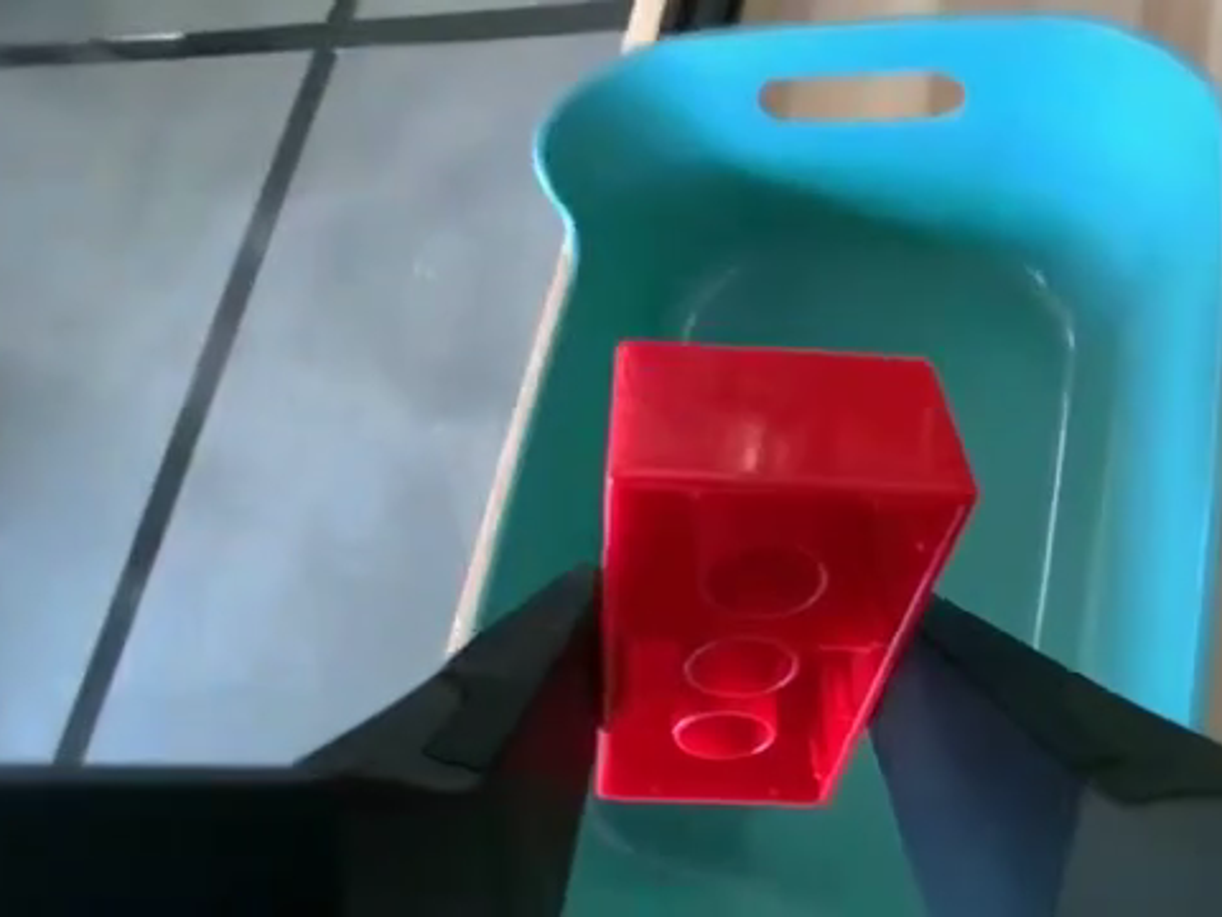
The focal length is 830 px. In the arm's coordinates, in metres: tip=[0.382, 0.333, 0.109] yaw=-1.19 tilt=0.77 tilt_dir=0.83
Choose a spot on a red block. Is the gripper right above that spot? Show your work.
Red block: at (775, 574)
Going straight down, the gripper lands at: (741, 610)
Offset right in the picture ≈ 0.013 m
Offset up in the picture ≈ -0.002 m
Picture right, in the arm's axes = (cos(yaw), sin(yaw)) = (cos(-1.19), sin(-1.19)) = (0.372, -0.928)
Picture up, in the arm's axes = (-sin(yaw), cos(yaw)) = (0.928, 0.372)
Move = offset right × picture right + offset up × picture up = 0.013 × (0.372, -0.928) + (-0.002) × (0.928, 0.372) = (0.003, -0.013) m
New position = tip + move = (0.382, 0.333) + (0.003, -0.013) = (0.385, 0.320) m
Length of the move = √(0.003² + (-0.013)²) = 0.013 m
Lined up (within 0.02 m)? 0.013 < 0.02, so yes
